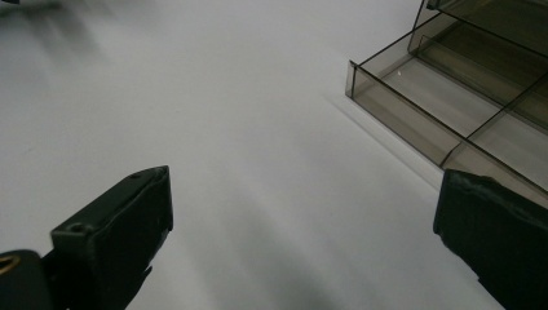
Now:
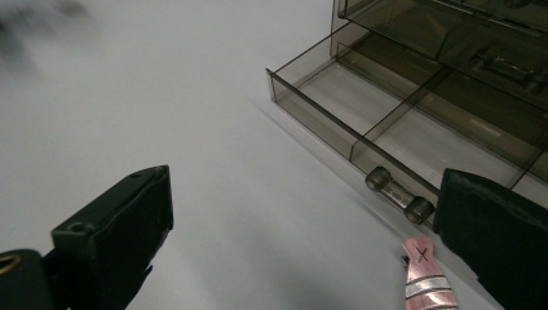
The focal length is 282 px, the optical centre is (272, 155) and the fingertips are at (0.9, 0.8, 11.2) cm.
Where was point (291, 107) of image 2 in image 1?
[368, 104]
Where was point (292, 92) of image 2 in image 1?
[376, 86]
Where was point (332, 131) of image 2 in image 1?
[417, 132]
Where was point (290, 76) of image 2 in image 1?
[369, 70]
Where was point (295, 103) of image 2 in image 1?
[372, 100]
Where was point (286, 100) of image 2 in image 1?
[362, 95]
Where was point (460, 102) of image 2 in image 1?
out of view
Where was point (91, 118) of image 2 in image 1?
[152, 103]
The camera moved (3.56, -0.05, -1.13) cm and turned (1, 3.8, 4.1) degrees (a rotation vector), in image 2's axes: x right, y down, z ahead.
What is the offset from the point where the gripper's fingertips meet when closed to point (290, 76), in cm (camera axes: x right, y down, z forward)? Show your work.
In image 1: (369, 70)
Lens distortion: small
Corrected for the turn = (369, 70) rotated by (-1, -3.8, -4.1) degrees = (342, 71)
Parallax in x = 342 - 290 = 52 px
Pixels from centre = 342 - 272 = 70 px
Depth = (focal length · move right - pixels from centre · move ahead) / parallax = (282 · 3.56 - 70 · (-1.13)) / 52 = (1003.92 - (-79.1)) / 52 = 1083.02 / 52 = 20.8 cm
Right of the camera = (x - centre x) · depth / focal length = (290 - 272) · 20.8 / 282 = 1.3 cm
Down from the camera = (y - centre y) · depth / focal length = (76 - 155) · 20.8 / 282 = -5.8 cm
From the fingertips = (right, down, depth) - fingertips = (1.3, -5.8, 20.8) - (0.9, 0.8, 11.2) = (0.4, -6.6, 9.6) cm
Is that point where the fingertips would close? no
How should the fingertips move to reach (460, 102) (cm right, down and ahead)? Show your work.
In image 1: out of view, so can't triangulate
Depth ≈ 19.0 cm
Right of the camera = (x - centre x) · depth / focal length = (460 - 272) · 19.0 / 282 = 12.7 cm
Down from the camera = (y - centre y) · depth / focal length = (102 - 155) · 19.0 / 282 = -3.6 cm
From the fingertips = (right, down, depth) - fingertips = (12.7, -3.6, 19.0) - (0.9, 0.8, 11.2) = (11.8, -4.4, 7.8) cm
Is that point where the fingertips would close? no
